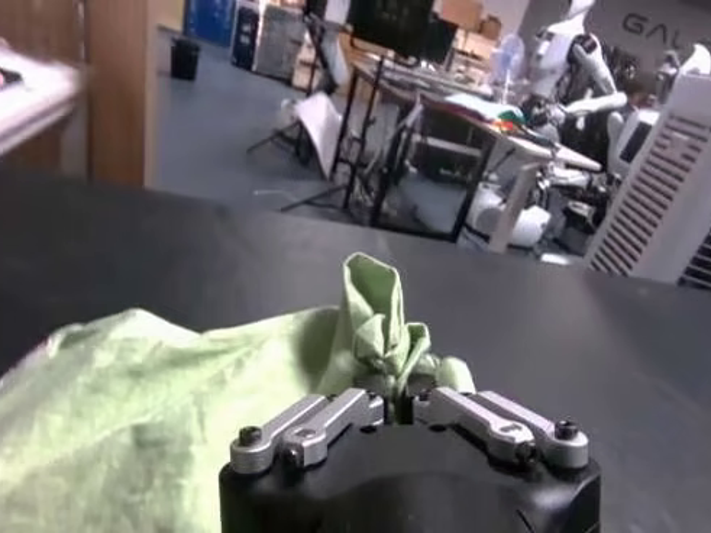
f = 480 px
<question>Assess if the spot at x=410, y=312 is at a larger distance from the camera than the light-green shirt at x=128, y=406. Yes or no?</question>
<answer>Yes</answer>
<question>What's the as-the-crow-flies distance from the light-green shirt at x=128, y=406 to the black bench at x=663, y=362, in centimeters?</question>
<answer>Looks like 54.6cm.</answer>
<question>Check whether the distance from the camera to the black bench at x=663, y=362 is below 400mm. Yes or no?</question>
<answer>No</answer>
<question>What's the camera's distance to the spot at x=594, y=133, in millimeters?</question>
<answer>About 2658mm.</answer>
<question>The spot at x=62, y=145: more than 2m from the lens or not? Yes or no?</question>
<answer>No</answer>
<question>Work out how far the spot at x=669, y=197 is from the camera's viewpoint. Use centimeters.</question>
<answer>I'd estimate 128.4cm.</answer>
